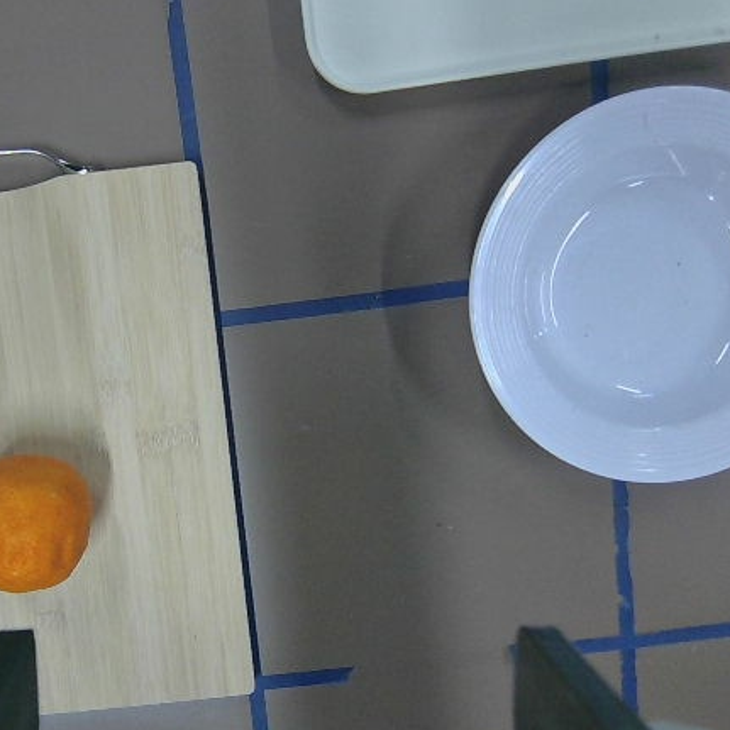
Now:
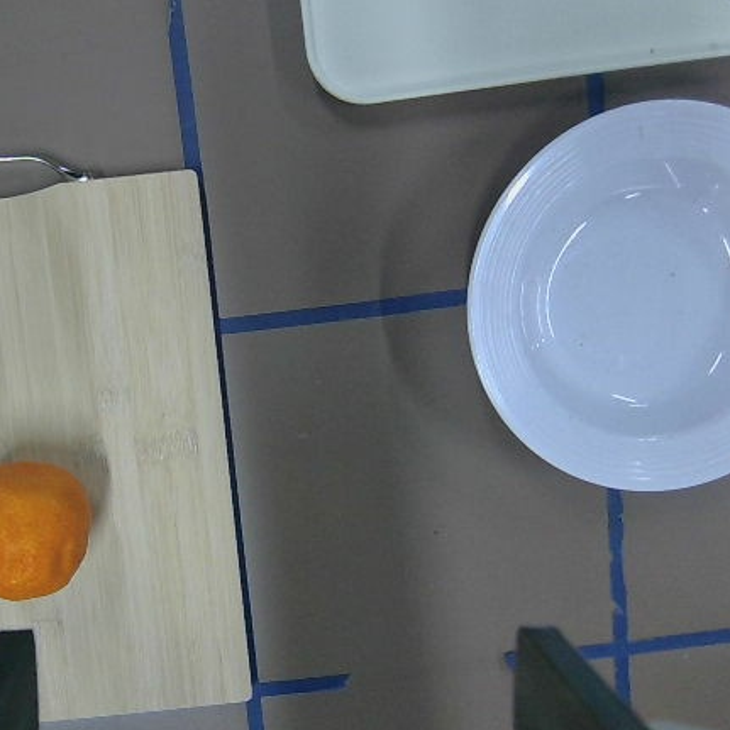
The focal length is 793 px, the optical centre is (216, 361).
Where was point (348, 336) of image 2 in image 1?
[349, 327]
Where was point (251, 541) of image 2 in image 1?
[253, 533]
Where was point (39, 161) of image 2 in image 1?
[39, 154]
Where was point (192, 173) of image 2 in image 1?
[191, 165]
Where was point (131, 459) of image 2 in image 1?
[132, 452]
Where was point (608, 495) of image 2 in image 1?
[614, 486]
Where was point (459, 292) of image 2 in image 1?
[462, 282]
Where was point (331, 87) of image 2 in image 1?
[331, 77]
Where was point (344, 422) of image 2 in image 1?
[346, 414]
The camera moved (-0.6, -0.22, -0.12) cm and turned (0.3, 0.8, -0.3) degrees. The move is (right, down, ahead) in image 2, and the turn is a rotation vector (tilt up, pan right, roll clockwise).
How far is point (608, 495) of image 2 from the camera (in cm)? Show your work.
Match in image 1: (614, 486)
Lens distortion: small
Without the rotation = (614, 486) rotated by (-0.3, -0.8, 0.3) degrees = (600, 491)
Shift in x = 600 - 608 = -8 px, too small to triangulate
Estimated depth ≈ 51.2 cm
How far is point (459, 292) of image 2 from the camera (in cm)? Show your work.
Match in image 1: (462, 282)
Lens distortion: small
Without the rotation = (462, 282) rotated by (-0.3, -0.8, 0.3) degrees = (450, 288)
Shift in x = 450 - 459 = -9 px, too small to triangulate
Estimated depth ≈ 48.4 cm
